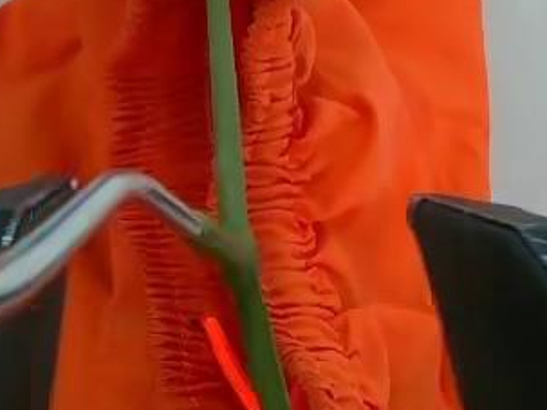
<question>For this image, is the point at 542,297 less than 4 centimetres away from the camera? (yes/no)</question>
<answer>No.</answer>
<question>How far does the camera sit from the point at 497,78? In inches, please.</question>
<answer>10.7 inches.</answer>
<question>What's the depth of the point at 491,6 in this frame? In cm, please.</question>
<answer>29.1 centimetres.</answer>
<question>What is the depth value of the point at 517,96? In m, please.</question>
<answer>0.269 metres.</answer>
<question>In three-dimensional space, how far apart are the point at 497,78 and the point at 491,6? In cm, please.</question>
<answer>3.8 centimetres.</answer>
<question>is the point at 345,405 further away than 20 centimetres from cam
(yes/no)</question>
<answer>No.</answer>
